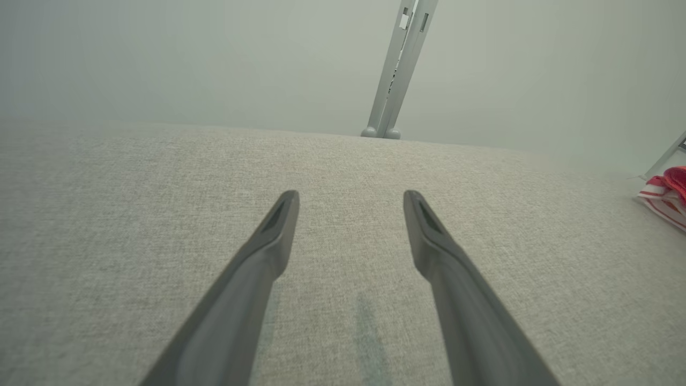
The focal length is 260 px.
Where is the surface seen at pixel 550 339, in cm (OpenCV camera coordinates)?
(11.4, 8.6, 13.9)

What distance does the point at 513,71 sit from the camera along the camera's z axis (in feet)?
2.12

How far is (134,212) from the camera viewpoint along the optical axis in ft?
0.49

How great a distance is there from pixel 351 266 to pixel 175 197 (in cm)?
12.1

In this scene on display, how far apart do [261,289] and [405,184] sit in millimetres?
183

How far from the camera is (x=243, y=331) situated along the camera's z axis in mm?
61

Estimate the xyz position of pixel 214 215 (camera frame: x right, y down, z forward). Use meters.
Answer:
(-0.079, 0.019, 0.161)

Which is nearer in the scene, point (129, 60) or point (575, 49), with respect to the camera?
point (129, 60)

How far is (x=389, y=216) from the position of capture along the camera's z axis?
193 millimetres

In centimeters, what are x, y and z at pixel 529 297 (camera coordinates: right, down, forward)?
(11.5, 7.0, 15.8)

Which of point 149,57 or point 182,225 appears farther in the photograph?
point 149,57

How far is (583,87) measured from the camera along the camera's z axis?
27.92 inches

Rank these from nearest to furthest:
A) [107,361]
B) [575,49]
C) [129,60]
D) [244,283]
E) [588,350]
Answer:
[244,283], [107,361], [588,350], [129,60], [575,49]

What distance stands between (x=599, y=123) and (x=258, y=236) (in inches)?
43.80

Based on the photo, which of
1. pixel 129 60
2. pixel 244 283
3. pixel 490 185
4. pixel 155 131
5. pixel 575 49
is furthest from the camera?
pixel 575 49

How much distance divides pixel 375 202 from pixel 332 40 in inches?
17.05

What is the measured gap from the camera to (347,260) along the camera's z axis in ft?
0.51

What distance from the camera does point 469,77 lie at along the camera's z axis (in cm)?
63.5

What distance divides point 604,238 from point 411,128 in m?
0.51

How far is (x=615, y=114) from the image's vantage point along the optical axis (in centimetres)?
78.5

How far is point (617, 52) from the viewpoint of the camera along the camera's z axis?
65.9cm

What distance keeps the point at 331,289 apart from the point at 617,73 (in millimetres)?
1028
